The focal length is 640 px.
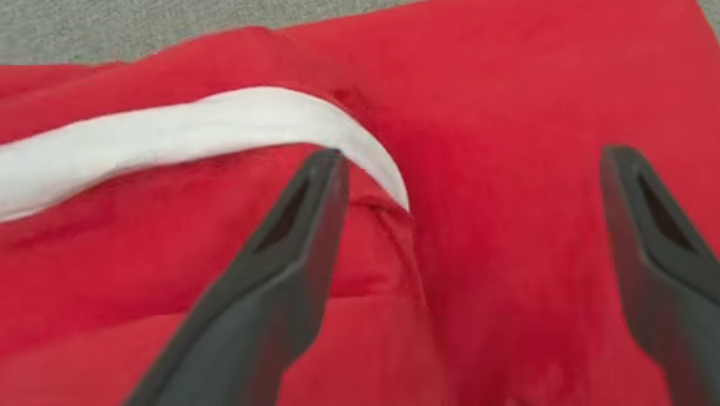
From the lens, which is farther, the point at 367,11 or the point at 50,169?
the point at 367,11

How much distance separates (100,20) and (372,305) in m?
0.17

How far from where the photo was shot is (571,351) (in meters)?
0.17

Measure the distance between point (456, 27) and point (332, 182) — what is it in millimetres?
125

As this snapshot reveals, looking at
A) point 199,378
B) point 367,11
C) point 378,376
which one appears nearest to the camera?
point 199,378

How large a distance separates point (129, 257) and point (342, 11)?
118mm

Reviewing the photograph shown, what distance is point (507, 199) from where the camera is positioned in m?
0.19

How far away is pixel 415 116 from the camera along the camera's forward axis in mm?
198

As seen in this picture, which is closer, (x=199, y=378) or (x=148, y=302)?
(x=199, y=378)

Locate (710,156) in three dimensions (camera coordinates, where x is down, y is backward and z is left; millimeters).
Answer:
(-13, -179, -104)

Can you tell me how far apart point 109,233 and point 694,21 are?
0.605 feet

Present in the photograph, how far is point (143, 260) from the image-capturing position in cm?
17.0

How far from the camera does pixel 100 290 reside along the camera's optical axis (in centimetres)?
17.3

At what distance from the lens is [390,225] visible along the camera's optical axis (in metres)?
0.16

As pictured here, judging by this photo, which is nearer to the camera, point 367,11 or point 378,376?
point 378,376

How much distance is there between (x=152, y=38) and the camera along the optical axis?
0.25 metres

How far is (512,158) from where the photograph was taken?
0.19m

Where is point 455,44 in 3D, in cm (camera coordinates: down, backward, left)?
(-5.2, -20.6, -3.1)

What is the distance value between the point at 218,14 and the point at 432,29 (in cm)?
8.7

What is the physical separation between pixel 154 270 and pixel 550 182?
109 millimetres

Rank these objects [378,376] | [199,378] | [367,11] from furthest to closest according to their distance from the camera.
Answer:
1. [367,11]
2. [378,376]
3. [199,378]

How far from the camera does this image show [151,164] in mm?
158

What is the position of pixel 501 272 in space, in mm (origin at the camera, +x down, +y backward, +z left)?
(20, -183, -40)
